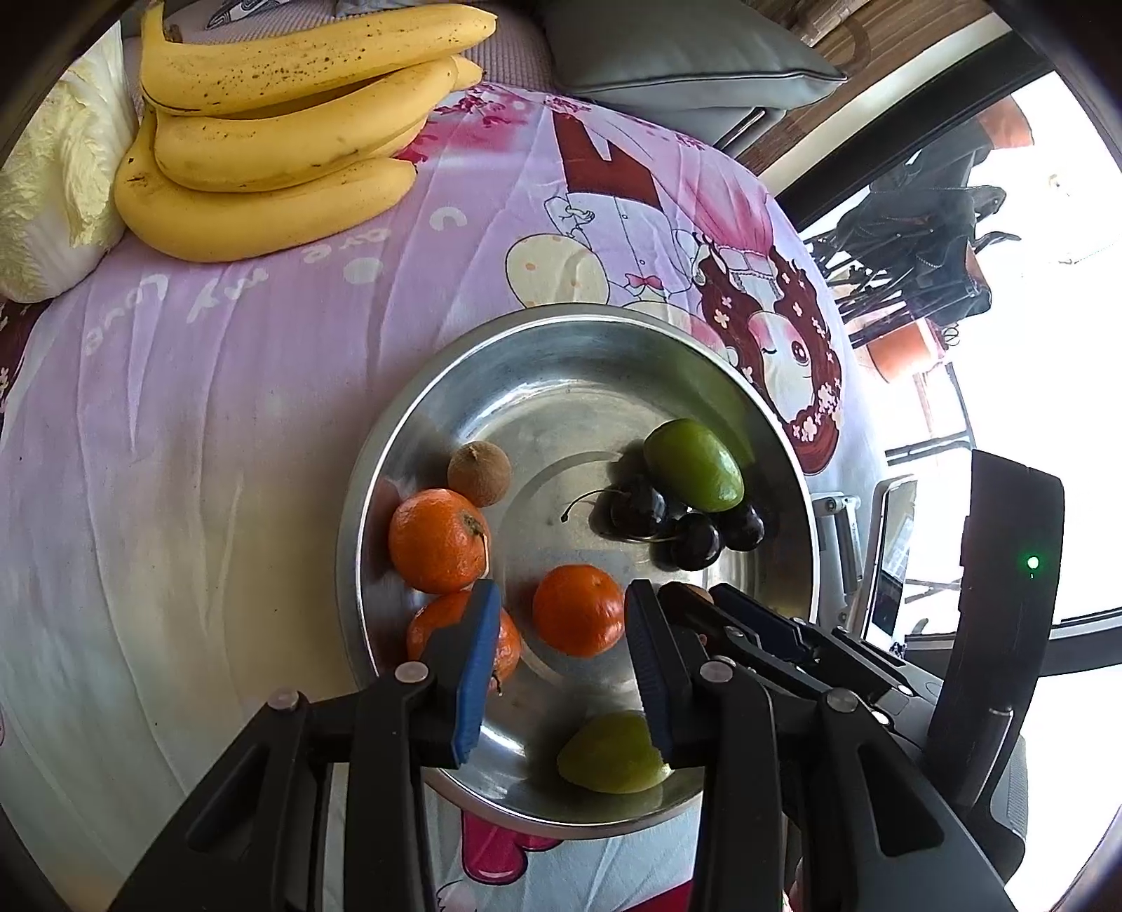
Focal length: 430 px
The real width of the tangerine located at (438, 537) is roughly 3.3 cm.
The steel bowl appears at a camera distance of 19.4 cm.
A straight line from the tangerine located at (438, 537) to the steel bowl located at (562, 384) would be 9.5 cm long.
